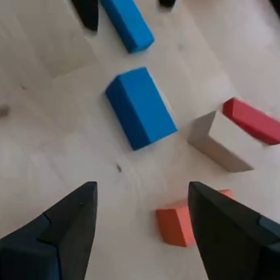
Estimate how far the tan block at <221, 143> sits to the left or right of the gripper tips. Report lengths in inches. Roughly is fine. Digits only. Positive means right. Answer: +3
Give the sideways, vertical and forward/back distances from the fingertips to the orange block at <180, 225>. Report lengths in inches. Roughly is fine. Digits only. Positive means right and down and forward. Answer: +1, +3, +3
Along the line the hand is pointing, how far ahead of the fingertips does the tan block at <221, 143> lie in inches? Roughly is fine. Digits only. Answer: 5
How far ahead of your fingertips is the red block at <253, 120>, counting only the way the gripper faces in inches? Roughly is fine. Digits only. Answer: 7
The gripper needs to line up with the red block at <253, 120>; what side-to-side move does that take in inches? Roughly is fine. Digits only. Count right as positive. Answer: +5
